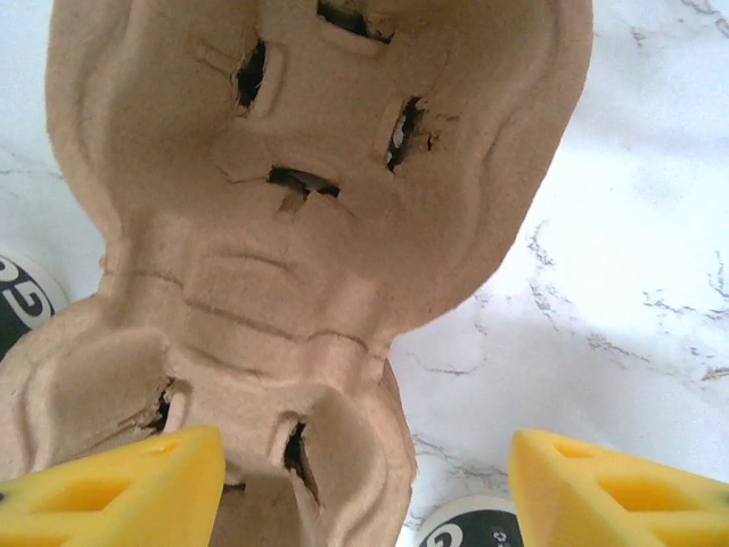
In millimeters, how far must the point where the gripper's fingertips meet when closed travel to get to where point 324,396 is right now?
21

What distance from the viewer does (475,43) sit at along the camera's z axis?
10.6cm

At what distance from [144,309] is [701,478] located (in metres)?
0.111

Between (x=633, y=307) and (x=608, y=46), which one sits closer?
(x=608, y=46)

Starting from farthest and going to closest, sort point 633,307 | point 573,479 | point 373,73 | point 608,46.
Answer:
point 633,307 > point 608,46 > point 373,73 > point 573,479

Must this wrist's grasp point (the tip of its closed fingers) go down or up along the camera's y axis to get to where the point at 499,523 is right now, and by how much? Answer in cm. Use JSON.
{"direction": "down", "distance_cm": 7.1}

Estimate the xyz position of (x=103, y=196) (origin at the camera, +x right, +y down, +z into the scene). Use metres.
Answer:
(-0.057, -0.018, 0.097)

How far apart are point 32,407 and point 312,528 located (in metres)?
0.077

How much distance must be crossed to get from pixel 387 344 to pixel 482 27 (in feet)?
0.253

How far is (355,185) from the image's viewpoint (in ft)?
0.446

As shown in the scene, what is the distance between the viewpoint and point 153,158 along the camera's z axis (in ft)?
0.363

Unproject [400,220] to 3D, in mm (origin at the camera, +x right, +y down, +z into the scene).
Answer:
(10, -16, 125)

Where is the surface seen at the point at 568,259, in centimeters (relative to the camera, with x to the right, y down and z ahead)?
(8.5, -0.7, 18.4)

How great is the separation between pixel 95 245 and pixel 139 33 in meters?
0.112

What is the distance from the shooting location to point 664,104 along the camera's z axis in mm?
171

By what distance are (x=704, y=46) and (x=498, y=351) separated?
14.0 cm

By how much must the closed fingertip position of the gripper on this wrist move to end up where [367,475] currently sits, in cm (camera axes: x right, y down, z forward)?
(0.0, 1.4, 1.9)

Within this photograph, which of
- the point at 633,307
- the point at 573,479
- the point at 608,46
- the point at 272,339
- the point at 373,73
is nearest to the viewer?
the point at 573,479

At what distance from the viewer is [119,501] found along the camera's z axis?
0.062 meters

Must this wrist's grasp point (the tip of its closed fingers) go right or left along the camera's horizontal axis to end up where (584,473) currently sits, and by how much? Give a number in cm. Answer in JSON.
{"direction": "right", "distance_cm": 3.4}

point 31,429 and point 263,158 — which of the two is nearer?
point 31,429

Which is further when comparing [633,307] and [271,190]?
[633,307]

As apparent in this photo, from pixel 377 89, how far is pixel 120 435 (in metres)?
0.127

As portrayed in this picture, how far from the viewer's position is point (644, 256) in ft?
0.606

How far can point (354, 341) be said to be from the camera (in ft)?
0.351

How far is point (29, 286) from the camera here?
0.164 meters

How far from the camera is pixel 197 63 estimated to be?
0.363 feet
